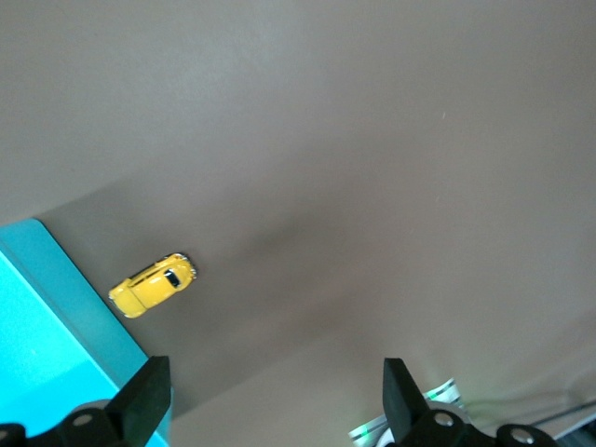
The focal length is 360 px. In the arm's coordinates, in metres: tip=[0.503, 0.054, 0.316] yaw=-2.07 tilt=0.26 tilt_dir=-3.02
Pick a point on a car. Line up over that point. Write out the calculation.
Car: pixel (154, 285)
Going straight down, the gripper lands at: (253, 202)
Gap right in the picture ≈ -0.129 m
Gap up in the picture ≈ -0.090 m
Picture right, in the arm's axes = (cos(yaw), sin(yaw)) = (cos(-2.07), sin(-2.07)) = (-0.479, -0.878)
Picture up, in the arm's axes = (-sin(yaw), cos(yaw)) = (0.878, -0.479)
Move = gap right * picture right + gap up * picture up = -0.129 * (-0.479, -0.878) + (-0.090) * (0.878, -0.479) = (-0.017, 0.156) m
Target = tip + move = (0.503, 0.054) + (-0.017, 0.156) = (0.486, 0.210) m
Length of the move = sqrt((-0.017)^2 + 0.156^2) = 0.157 m
Already lined up (within 0.02 m)? 0.157 >= 0.02, so no
